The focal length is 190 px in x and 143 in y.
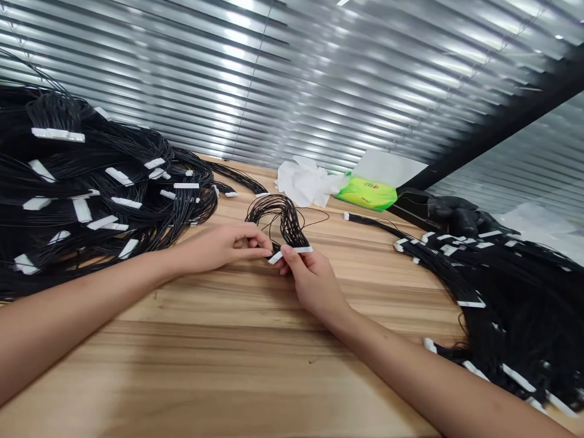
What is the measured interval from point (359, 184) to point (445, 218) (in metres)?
0.276

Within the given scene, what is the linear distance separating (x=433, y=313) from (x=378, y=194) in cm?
31.7

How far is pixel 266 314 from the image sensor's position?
223 mm

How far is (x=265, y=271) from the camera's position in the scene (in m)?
0.265

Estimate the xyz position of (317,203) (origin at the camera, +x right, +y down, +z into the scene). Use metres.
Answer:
(0.053, -0.045, 0.444)

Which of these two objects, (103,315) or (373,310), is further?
(373,310)

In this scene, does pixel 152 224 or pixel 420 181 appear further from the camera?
pixel 420 181

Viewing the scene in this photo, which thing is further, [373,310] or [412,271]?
[412,271]

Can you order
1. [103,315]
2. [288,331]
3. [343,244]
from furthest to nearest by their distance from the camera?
[343,244], [288,331], [103,315]

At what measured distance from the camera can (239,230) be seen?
0.227m

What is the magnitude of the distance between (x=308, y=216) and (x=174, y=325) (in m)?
0.301

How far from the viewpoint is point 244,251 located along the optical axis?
0.227m

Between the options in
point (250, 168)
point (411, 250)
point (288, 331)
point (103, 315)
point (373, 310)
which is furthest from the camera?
point (250, 168)

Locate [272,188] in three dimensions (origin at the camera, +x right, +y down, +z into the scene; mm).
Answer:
(-47, -94, 435)

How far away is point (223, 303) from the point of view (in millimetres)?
211

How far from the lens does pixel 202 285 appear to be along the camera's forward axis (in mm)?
217

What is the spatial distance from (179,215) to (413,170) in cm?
49.8

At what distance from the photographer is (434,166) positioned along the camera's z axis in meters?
0.608

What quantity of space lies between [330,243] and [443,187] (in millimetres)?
601

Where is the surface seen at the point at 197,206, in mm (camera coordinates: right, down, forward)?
(-150, -27, 281)

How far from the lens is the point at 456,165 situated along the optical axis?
0.585 meters

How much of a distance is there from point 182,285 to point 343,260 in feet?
0.825

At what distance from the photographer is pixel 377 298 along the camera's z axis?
0.308 m
